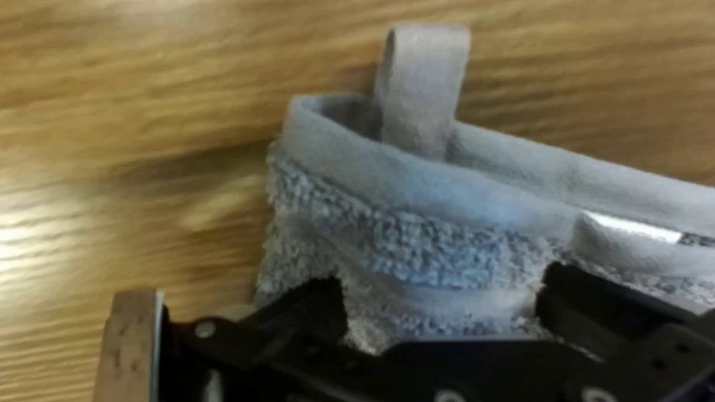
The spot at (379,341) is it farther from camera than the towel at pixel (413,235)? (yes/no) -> no
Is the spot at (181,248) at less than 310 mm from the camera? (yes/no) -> yes
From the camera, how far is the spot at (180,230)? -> Depth: 132 mm.
